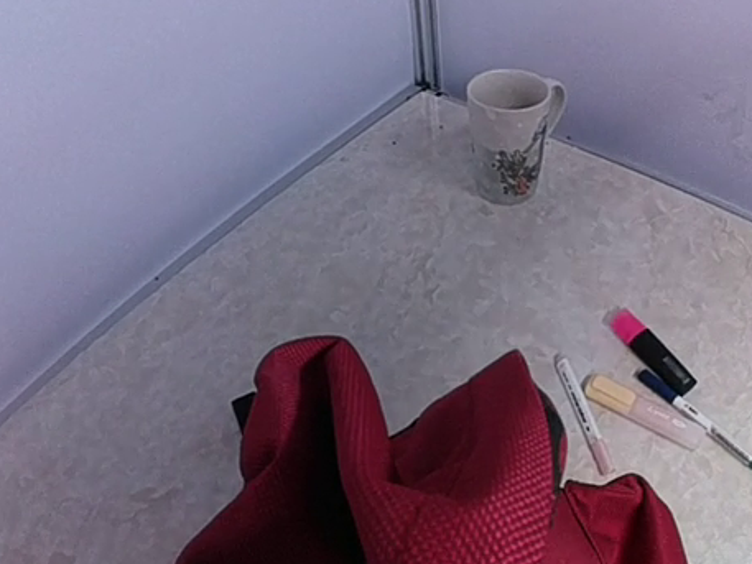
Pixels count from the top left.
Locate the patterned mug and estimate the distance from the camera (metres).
(512, 135), 0.611 m
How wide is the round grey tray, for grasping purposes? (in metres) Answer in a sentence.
This image doesn't seem to have a round grey tray in it.
